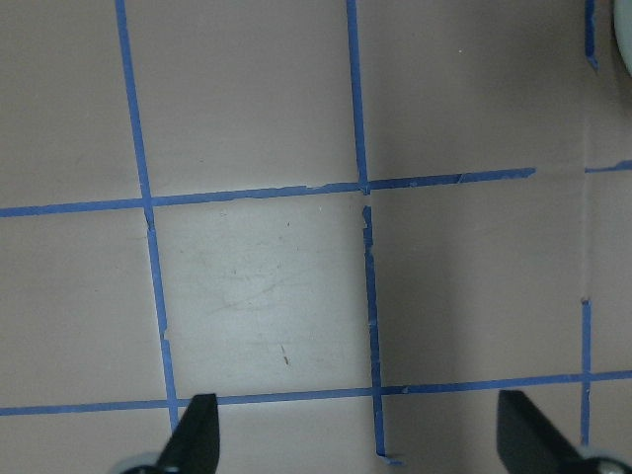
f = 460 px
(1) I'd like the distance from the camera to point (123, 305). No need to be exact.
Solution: 0.52 m
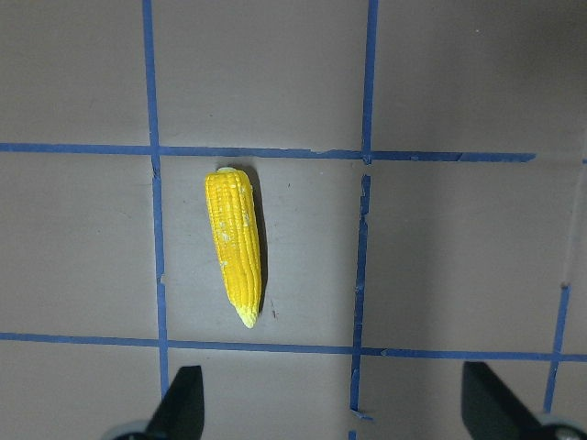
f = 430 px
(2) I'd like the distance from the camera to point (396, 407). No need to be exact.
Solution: 0.54 m
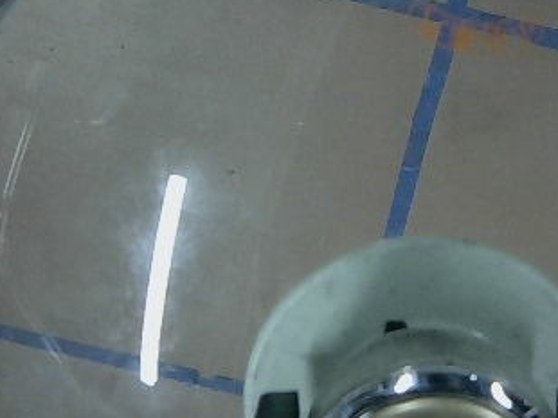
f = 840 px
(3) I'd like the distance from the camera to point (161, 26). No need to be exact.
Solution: 0.43 m
